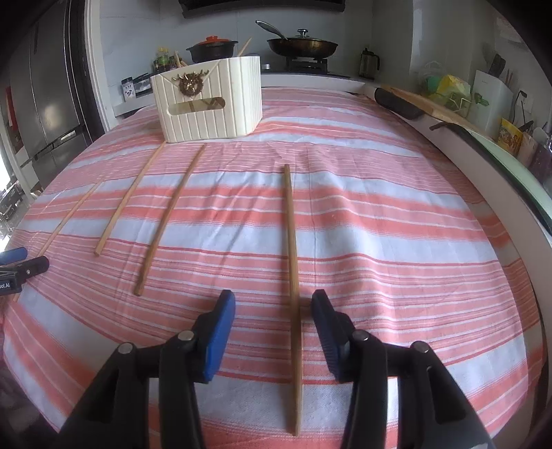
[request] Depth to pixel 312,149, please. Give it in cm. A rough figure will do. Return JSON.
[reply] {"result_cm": 25}
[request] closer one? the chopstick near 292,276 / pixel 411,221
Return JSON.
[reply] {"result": "chopstick near 292,276"}
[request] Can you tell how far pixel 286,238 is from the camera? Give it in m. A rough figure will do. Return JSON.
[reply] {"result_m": 0.16}
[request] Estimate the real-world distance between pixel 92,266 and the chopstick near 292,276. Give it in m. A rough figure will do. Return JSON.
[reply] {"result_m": 0.17}
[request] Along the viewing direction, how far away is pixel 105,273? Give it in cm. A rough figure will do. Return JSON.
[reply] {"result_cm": 13}
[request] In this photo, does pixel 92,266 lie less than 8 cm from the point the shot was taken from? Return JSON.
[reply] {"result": false}
